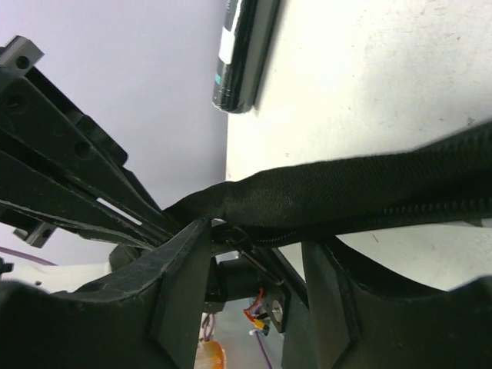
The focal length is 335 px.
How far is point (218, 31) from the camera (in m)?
0.643
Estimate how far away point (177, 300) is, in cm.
7.5
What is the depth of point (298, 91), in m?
0.401
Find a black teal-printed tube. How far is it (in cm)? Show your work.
Position in the image: (243, 54)
Endpoints: (219, 51), (265, 58)
Span in the image = √((265 − 219)² + (58 − 51)²) = 47 px
Actual span ≈ 6.5 cm
Depth = focal length × actual span / span in the image = 335 × 6.5 / 47 = 46.3 cm
